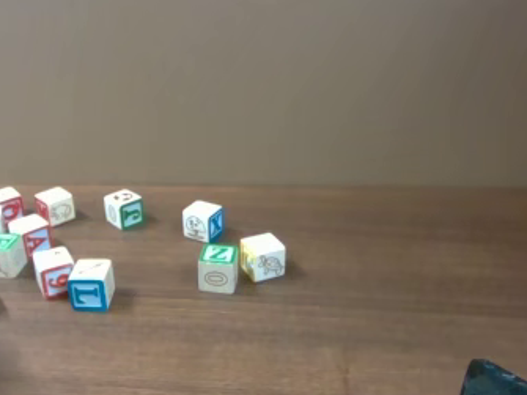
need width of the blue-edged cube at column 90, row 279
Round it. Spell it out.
Four centimetres
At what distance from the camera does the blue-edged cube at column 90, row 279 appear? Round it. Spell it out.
Forty-one centimetres
